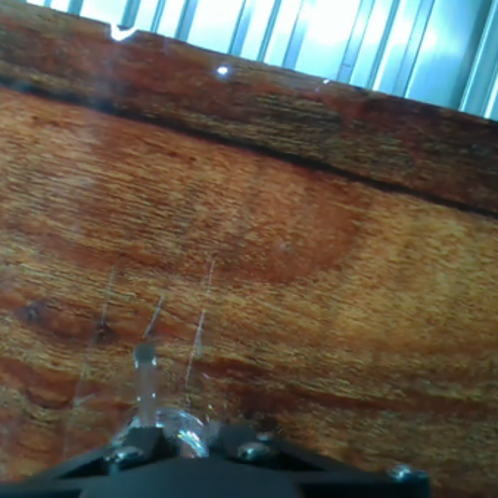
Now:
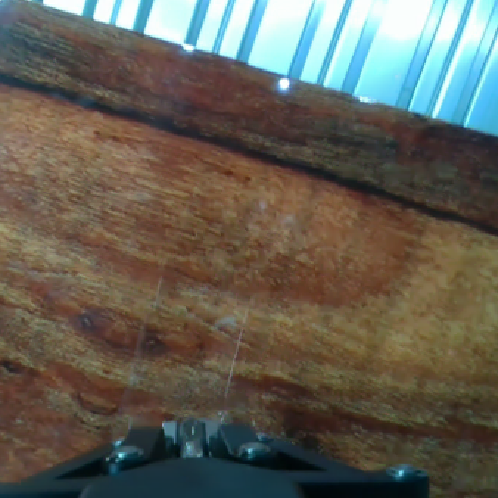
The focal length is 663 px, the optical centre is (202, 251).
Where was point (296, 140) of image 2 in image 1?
[240, 118]
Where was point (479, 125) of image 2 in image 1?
[419, 97]
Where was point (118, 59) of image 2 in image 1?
[54, 42]
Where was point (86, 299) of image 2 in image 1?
[31, 290]
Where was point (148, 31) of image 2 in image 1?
[83, 13]
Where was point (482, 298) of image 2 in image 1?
[432, 267]
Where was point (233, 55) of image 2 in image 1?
[171, 35]
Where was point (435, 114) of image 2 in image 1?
[375, 88]
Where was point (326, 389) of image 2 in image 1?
[282, 368]
